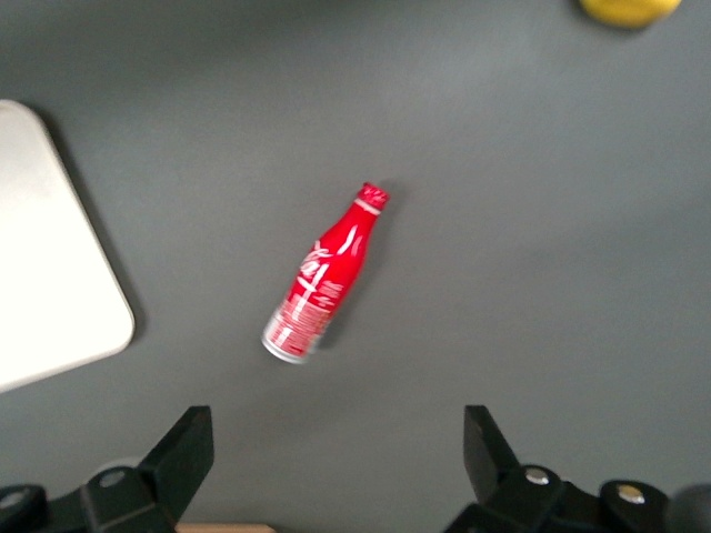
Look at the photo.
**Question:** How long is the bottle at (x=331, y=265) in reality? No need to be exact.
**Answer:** 0.18 m

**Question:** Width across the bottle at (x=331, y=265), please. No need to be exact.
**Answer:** 0.05 m

